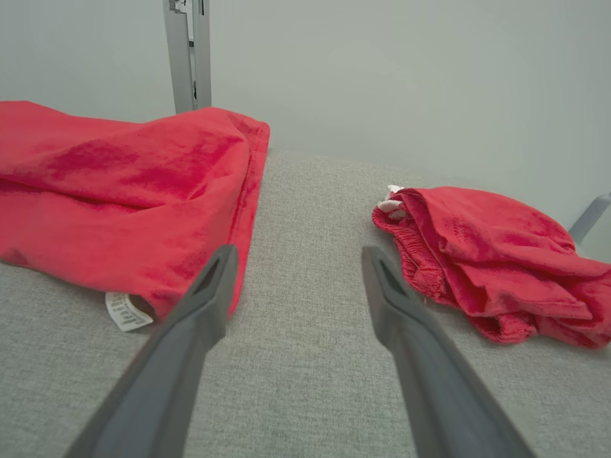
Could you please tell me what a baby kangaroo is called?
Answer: A joey
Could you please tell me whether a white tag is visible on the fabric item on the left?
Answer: Yes, a white tag is visible at its lower edge.
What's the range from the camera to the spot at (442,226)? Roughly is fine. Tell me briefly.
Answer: Close to 20 centimetres.
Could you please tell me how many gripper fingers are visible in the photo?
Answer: There are two gripper fingers visible.
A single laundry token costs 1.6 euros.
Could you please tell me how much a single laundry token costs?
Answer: 1.6 euros
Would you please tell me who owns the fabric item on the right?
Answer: I'm sorry, but I can't tell who owns it from the photo.
